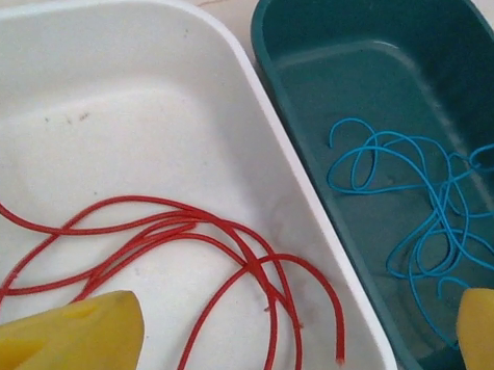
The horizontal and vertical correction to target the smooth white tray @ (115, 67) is one hundred three millimetres left and nineteen millimetres up.
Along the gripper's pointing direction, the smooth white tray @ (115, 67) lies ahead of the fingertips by one hundred sixty-one millimetres.
